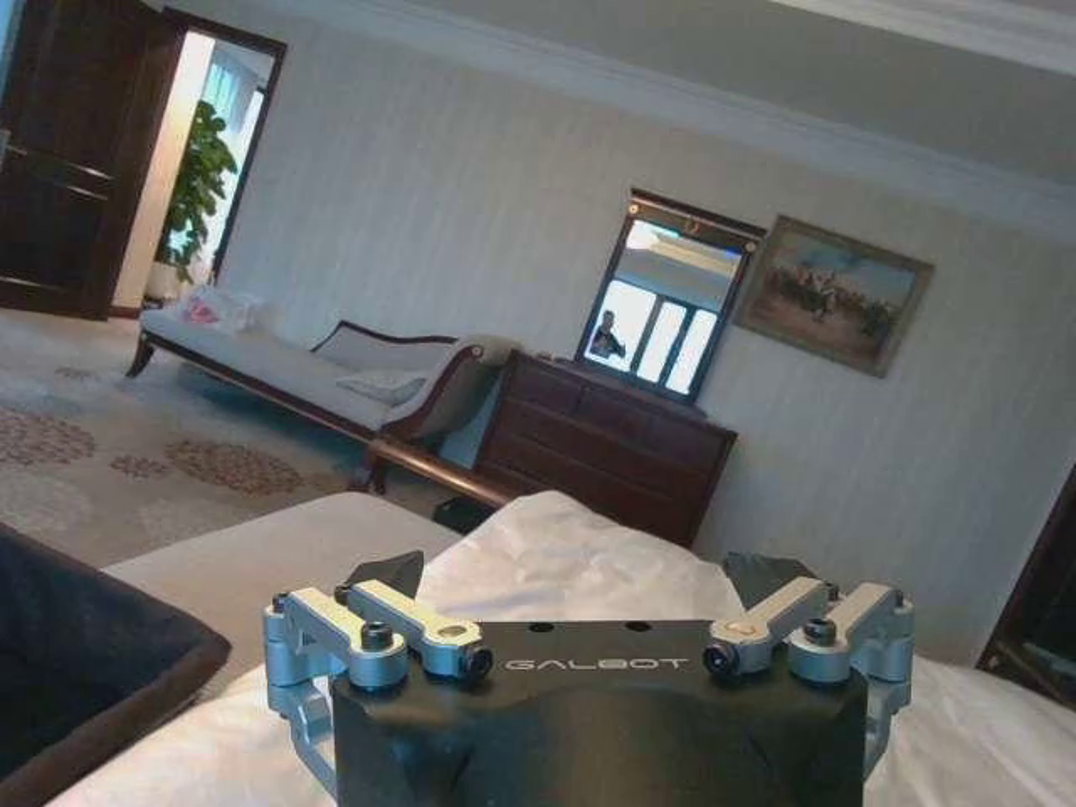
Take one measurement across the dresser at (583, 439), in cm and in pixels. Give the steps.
True size: about 148.9 cm
Edges: (495, 411), (715, 483)
Size in the image = sqrt((715 - 495)^2 + (483 - 411)^2) = 231 px
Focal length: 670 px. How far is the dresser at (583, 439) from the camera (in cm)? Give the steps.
Depth = focal length * true size / size in the image = 670 * 148.9 / 231 = 431.9 cm
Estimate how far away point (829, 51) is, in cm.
363.8
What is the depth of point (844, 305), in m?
4.564
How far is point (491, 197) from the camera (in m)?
4.910
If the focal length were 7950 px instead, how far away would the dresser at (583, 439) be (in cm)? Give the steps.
Depth = focal length * true size / size in the image = 7950 * 148.9 / 231 = 5124.5 cm
